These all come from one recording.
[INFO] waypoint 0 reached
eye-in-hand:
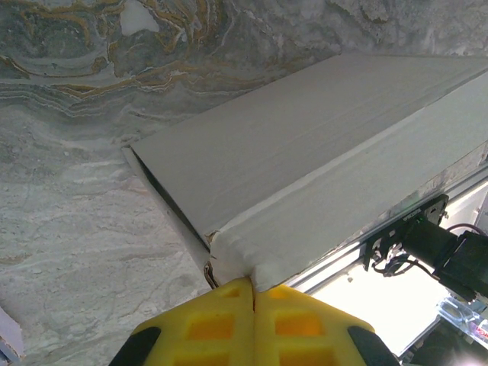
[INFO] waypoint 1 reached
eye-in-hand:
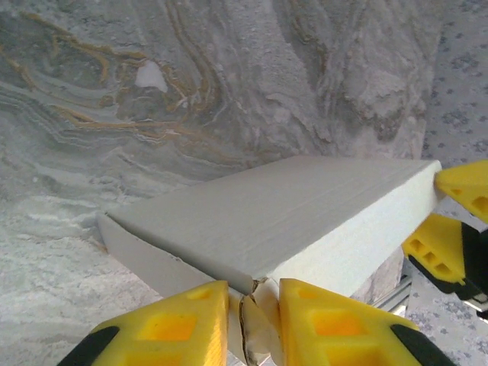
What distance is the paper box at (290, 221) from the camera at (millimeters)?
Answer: 137
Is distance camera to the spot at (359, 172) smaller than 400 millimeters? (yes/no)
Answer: yes
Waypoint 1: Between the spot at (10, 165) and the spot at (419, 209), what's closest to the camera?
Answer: spot at (10, 165)
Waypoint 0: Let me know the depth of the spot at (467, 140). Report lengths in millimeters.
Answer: 126
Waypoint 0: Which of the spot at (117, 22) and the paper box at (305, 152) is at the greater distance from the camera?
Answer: spot at (117, 22)
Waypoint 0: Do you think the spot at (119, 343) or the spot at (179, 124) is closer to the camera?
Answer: spot at (179, 124)
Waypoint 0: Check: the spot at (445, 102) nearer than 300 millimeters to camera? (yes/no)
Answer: yes
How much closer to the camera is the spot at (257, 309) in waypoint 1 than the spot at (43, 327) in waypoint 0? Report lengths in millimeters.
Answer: 128
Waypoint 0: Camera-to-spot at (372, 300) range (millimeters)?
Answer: 554
